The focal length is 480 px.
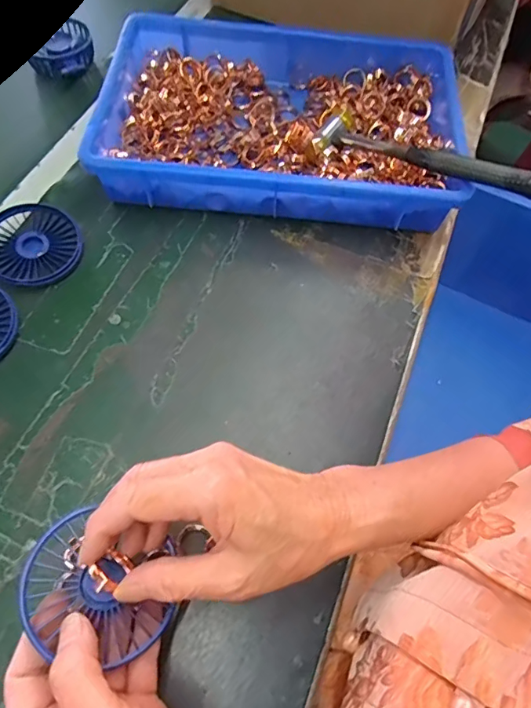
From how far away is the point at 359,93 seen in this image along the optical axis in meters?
0.57

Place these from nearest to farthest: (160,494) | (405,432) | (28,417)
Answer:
(160,494) < (28,417) < (405,432)

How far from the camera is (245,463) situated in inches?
10.29

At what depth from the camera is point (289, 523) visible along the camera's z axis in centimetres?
25.0

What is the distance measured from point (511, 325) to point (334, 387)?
25.32 inches

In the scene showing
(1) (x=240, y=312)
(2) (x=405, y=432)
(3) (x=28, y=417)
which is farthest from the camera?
(2) (x=405, y=432)

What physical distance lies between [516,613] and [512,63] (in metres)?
1.15

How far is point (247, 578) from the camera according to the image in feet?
0.81

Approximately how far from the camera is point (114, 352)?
1.378 feet

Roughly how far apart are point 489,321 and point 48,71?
821 millimetres

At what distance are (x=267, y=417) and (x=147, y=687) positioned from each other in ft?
0.65

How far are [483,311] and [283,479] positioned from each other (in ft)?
2.56

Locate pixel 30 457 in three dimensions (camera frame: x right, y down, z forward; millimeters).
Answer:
(-182, 80, 375)

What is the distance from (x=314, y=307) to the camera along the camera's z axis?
1.487 feet

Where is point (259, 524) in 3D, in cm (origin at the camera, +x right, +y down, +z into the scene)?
(-0.3, 8.7, 24.5)

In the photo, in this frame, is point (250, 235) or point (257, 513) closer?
point (257, 513)

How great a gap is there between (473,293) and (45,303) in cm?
75.8

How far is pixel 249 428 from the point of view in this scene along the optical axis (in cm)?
39.5

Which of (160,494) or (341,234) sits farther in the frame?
(341,234)

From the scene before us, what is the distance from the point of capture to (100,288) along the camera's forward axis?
448 millimetres

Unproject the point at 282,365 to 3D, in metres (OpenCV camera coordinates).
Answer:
(0.015, 0.010, 0.423)

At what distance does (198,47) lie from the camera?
57.0cm

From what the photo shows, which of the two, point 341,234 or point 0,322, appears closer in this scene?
point 0,322
